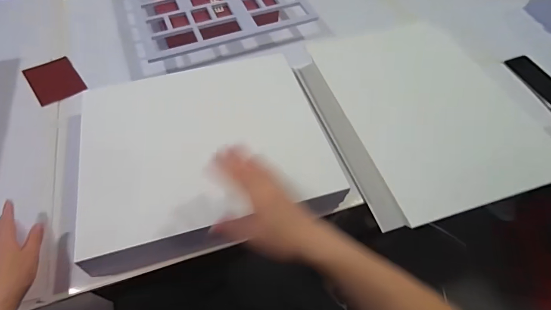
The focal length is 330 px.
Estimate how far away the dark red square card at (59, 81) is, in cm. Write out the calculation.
Opposite edges: (31, 89), (77, 71)
Actual span ≈ 11.4 cm
Span in pixels = sqrt((77 - 31)^2 + (89 - 71)^2) = 49 px
Distance = focal length * actual span / span in pixels = 330 * 11.4 / 49 = 76.8 cm
